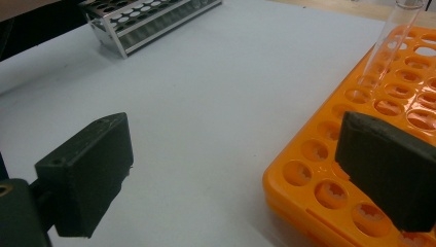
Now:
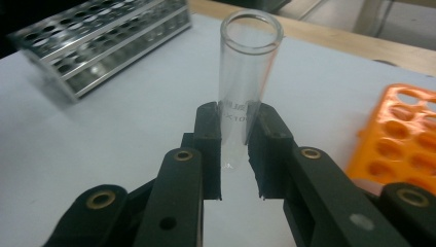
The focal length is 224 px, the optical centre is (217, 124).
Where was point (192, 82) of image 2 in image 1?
[220, 43]
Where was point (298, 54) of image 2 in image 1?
[318, 20]
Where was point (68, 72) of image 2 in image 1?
[122, 30]
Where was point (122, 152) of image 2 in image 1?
[161, 90]
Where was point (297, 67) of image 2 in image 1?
[315, 30]
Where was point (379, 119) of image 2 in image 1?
hidden
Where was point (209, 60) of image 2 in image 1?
[236, 27]
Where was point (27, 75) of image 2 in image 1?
[87, 41]
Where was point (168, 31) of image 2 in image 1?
[202, 5]
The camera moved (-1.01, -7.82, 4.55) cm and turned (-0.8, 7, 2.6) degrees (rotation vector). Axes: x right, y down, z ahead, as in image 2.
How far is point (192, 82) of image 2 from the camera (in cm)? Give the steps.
In image 1: (220, 43)
Lens distortion: small
Corrected for the turn = (220, 43) rotated by (0.8, -7, -2.6) degrees = (189, 39)
Disparity in y = 39 - 82 = -43 px
Pixels from centre = 39 - 124 = -85 px
Depth = (focal length · move down - pixels from centre · move ahead) / disparity = (224 · (-7.82) - (-85) · 4.55) / (-43) = (-1751.68 - (-386.75)) / (-43) = -1364.93 / (-43) = 31.7 cm
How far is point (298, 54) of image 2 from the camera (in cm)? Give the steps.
In image 1: (318, 20)
Lens distortion: small
Corrected for the turn = (318, 20) rotated by (0.8, -7, -2.6) degrees = (283, 17)
Disparity in y = 17 - 54 = -37 px
Pixels from centre = 17 - 124 = -107 px
Depth = (focal length · move down - pixels from centre · move ahead) / disparity = (224 · (-7.82) - (-107) · 4.55) / (-37) = (-1751.68 - (-486.85)) / (-37) = -1264.83 / (-37) = 34.2 cm
